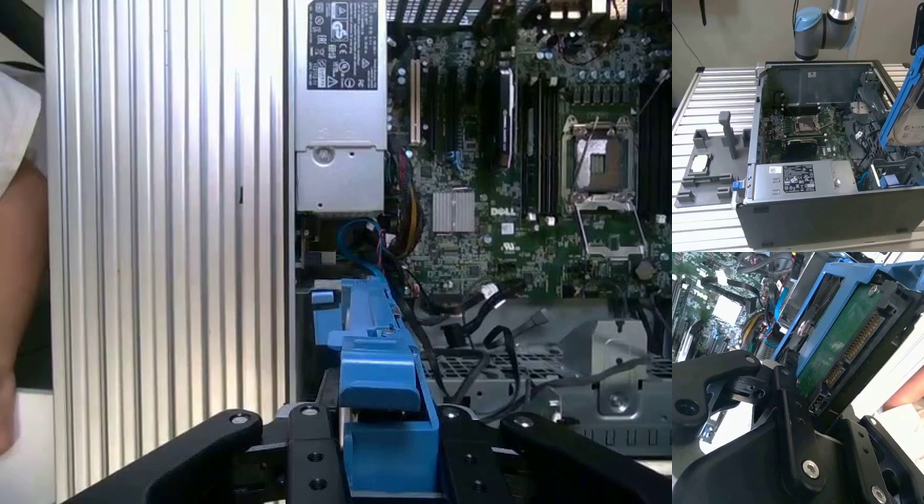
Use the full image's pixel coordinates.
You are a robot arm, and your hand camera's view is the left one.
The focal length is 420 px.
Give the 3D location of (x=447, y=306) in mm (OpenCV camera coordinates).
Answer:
(118, 52, 443)

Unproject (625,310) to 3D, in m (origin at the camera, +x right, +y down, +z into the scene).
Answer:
(0.317, 0.059, 0.452)

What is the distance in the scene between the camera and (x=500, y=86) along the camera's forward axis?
0.37m

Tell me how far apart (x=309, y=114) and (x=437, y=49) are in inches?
8.59

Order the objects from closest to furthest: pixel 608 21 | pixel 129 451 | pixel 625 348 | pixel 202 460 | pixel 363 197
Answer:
pixel 202 460 → pixel 363 197 → pixel 625 348 → pixel 608 21 → pixel 129 451

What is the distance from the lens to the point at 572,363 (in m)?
0.39

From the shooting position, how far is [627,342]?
1.184 ft

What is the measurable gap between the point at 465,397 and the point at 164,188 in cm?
38.2

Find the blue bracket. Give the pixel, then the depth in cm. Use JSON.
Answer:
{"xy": [379, 382], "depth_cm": 10.8}

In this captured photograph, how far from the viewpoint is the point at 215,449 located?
9.6 cm

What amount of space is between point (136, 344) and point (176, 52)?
13.16 inches

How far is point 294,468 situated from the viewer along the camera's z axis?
8.6cm

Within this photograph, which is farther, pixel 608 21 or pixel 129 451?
pixel 129 451

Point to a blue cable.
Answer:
[342, 241]

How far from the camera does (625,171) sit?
434 millimetres

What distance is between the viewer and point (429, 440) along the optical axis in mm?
102

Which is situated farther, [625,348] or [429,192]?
[429,192]

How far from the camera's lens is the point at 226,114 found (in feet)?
1.52

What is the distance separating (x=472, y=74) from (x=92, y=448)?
59.6cm
